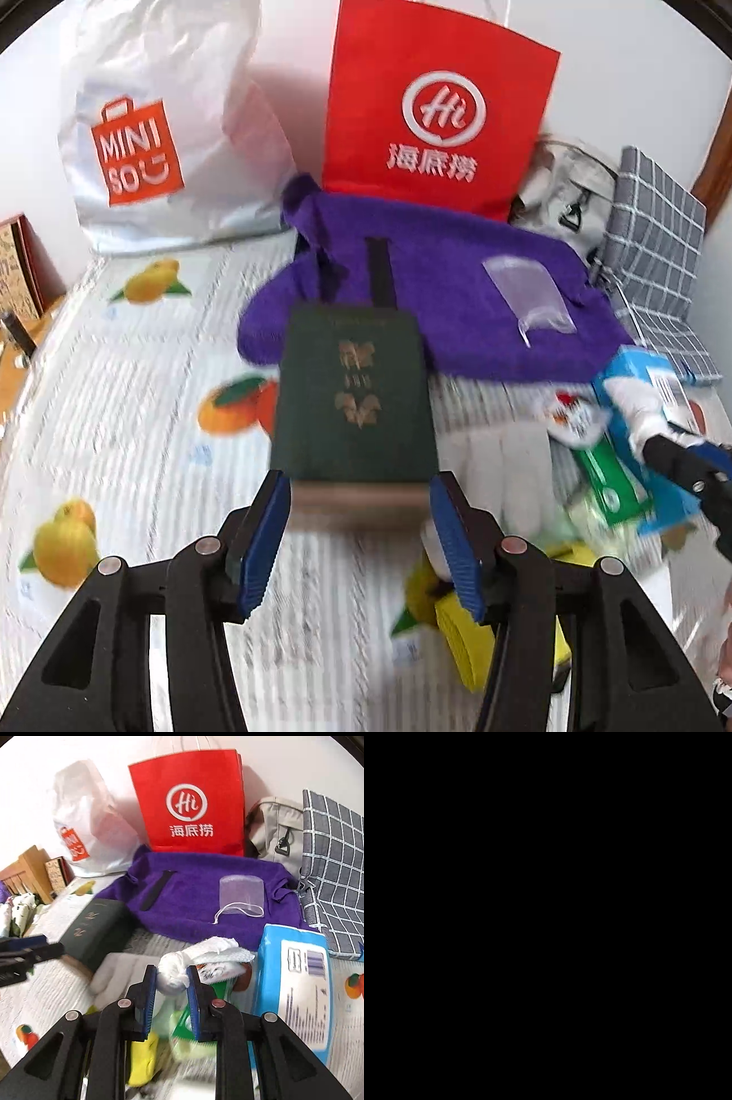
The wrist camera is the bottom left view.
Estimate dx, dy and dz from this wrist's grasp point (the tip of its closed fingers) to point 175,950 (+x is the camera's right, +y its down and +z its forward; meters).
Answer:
(-0.003, 0.004, 0.120)

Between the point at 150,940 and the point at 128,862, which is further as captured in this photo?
the point at 128,862

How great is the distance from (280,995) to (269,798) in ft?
1.160

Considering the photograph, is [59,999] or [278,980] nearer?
[278,980]

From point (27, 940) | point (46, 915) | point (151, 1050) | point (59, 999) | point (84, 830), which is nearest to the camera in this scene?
point (151, 1050)

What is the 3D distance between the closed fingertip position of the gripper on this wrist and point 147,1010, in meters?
0.057

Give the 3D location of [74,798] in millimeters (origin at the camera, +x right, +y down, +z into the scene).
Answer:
(-227, -269, 255)

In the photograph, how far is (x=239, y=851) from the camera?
0.347 meters

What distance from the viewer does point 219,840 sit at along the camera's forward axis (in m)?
0.341

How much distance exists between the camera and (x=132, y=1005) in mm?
71

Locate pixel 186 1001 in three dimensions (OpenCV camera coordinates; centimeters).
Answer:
(0.7, 10.2, 19.3)

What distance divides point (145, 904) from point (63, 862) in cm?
67.1

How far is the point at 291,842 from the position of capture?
0.281 meters

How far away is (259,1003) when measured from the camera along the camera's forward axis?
5.39 inches

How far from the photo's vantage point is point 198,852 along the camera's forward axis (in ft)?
1.231

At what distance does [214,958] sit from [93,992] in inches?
6.55

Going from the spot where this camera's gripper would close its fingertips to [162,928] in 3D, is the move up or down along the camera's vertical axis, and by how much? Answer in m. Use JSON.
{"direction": "up", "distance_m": 0.027}

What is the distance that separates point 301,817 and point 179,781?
25.1cm

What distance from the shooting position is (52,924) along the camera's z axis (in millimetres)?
335

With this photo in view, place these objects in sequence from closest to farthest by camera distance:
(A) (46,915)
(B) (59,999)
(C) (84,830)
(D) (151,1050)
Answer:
(D) (151,1050) → (B) (59,999) → (C) (84,830) → (A) (46,915)

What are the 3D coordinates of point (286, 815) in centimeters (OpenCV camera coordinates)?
(21.4, -20.9, 25.6)

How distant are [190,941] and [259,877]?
19.8 cm

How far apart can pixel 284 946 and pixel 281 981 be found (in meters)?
0.042

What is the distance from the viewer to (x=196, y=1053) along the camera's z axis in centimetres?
12.7

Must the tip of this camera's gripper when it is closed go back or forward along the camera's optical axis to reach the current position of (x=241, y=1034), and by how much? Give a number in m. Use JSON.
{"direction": "back", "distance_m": 0.075}

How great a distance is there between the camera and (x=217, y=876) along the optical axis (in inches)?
13.99

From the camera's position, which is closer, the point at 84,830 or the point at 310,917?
the point at 310,917
